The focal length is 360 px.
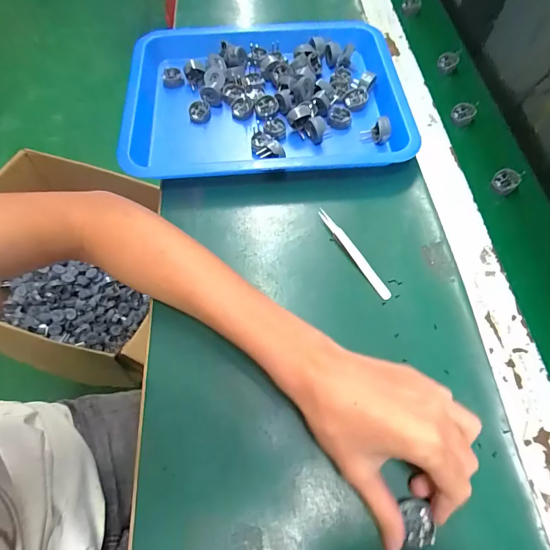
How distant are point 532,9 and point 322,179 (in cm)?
105.3

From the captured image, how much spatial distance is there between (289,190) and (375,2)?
1.412ft

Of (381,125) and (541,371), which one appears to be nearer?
(541,371)

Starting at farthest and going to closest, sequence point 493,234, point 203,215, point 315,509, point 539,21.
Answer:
1. point 539,21
2. point 493,234
3. point 203,215
4. point 315,509

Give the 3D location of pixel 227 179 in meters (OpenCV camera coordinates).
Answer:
(-0.055, -0.110, 0.413)

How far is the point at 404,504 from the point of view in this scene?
25.8 cm

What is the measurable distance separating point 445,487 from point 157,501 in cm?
20.2

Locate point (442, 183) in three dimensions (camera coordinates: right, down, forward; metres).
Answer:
(0.190, -0.105, 0.409)

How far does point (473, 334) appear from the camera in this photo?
0.322m

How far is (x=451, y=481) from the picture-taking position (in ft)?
0.727

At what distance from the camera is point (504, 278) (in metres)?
0.350

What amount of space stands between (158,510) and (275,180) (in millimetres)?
329

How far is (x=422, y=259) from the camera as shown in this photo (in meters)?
0.355

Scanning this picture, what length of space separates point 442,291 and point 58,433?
469 mm

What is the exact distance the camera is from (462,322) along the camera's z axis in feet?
1.067

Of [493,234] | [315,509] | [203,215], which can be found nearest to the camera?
[315,509]

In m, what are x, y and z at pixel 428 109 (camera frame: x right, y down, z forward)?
(0.198, -0.214, 0.464)

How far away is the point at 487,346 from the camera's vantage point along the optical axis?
32.0cm

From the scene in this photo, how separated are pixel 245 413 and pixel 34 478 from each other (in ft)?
0.876

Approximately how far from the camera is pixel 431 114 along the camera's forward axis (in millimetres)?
461

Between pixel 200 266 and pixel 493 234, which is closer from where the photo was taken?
pixel 200 266

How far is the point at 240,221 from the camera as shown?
38.3cm

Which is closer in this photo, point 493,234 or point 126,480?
point 126,480
